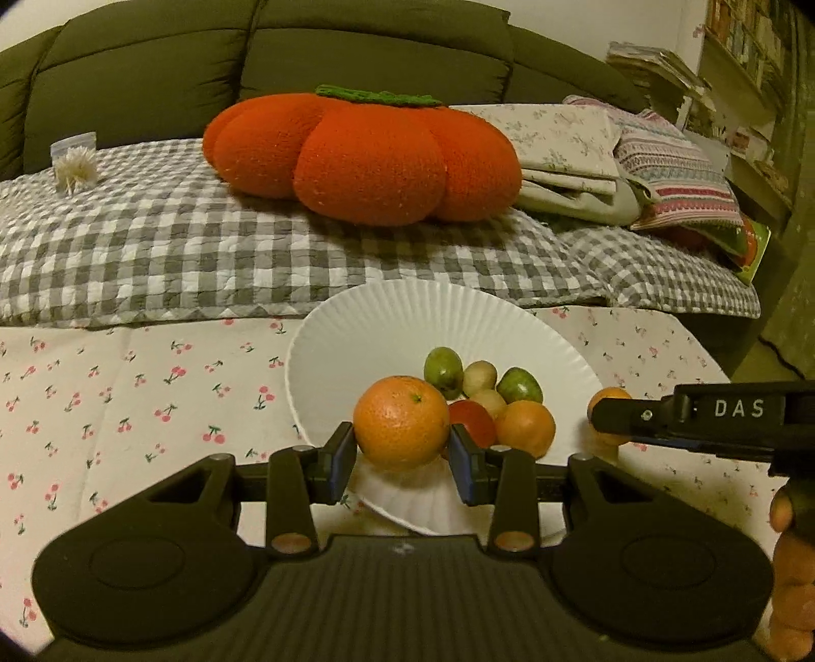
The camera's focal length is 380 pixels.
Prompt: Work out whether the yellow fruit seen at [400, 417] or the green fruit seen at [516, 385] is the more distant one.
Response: The green fruit, it's more distant.

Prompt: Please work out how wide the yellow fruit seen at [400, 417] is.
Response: It's about 3.6 cm across.

